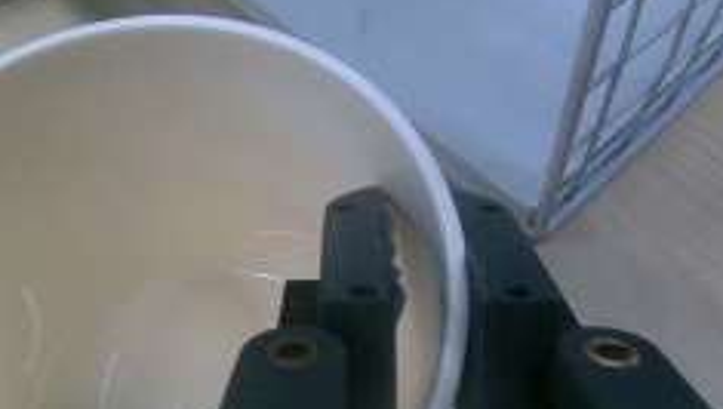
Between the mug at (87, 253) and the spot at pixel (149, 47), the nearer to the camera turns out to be the spot at pixel (149, 47).
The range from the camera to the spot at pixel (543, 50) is 23.4 cm.
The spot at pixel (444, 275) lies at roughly 8.9 cm from the camera.
